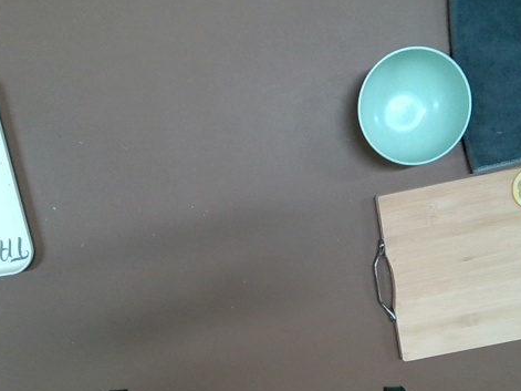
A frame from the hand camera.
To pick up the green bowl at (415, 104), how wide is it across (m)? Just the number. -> 0.134
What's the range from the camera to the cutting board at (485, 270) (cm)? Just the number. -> 57.5
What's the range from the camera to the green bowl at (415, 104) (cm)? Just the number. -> 53.6
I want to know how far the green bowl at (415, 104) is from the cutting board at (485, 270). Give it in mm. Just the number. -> 240
